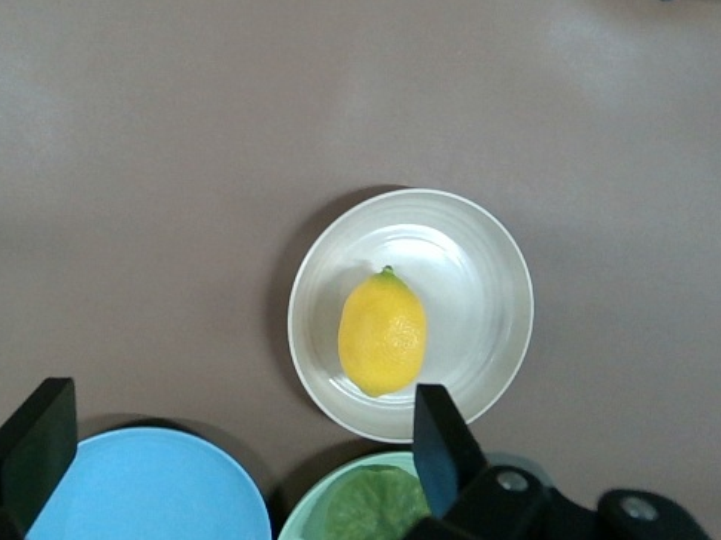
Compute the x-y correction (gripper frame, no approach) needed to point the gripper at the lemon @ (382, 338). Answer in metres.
0.078 metres right and 0.057 metres down

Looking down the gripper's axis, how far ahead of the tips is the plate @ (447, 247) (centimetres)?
28.9 centimetres

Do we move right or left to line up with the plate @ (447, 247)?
right

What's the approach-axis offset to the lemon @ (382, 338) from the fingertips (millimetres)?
225 millimetres

